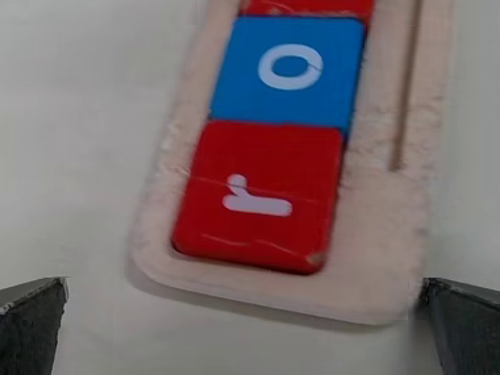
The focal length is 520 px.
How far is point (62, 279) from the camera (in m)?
0.102
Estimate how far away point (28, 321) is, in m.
0.083
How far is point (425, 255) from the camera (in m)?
0.101
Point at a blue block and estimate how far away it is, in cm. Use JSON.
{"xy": [290, 71], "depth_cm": 11.5}
